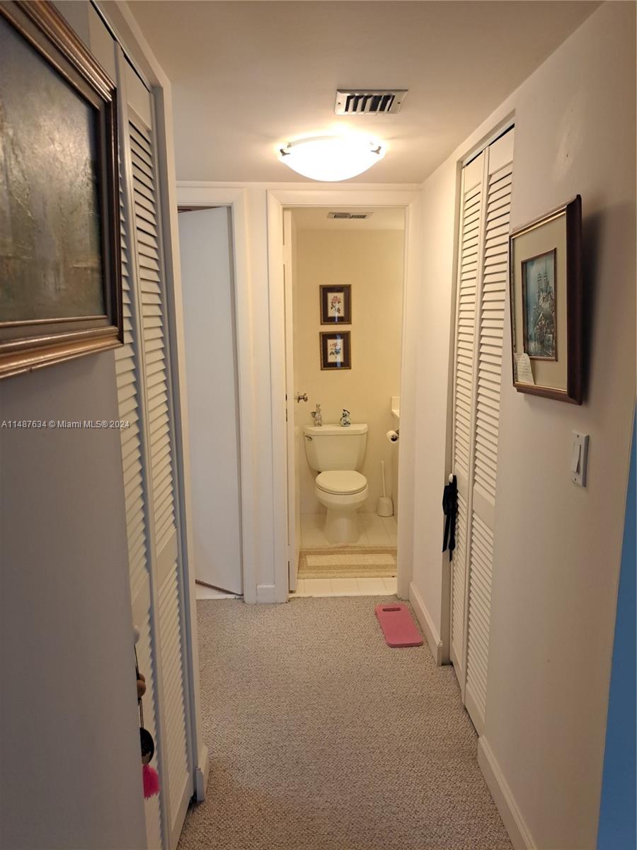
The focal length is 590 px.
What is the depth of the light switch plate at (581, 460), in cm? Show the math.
Endpoints: (581, 433), (578, 486)
Physical span ≈ 11.8 cm
Apparent span = √((581 - 578)² + (486 - 433)²) = 53 px
Depth = focal length × physical span / apparent span = 590 × 11.8 / 53 = 131.4 cm
